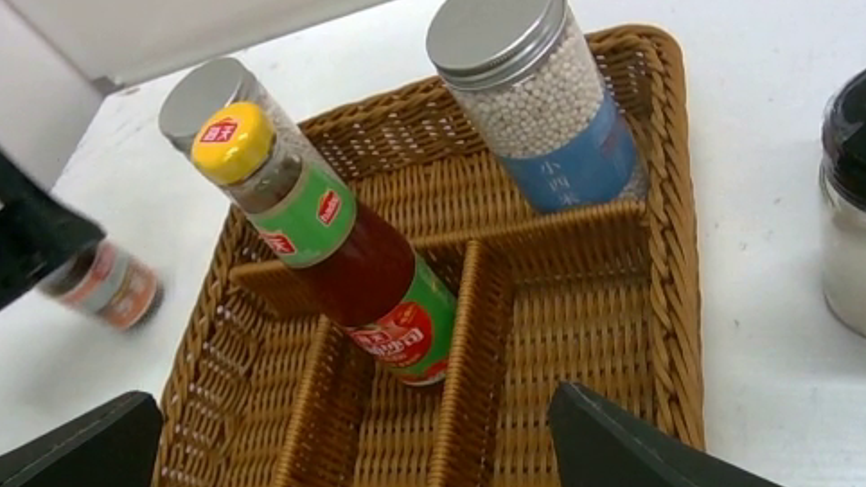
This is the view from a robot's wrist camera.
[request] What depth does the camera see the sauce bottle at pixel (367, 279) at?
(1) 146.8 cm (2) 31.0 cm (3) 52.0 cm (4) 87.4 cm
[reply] 2
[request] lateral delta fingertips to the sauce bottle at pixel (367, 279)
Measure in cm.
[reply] Right 0.2 cm.
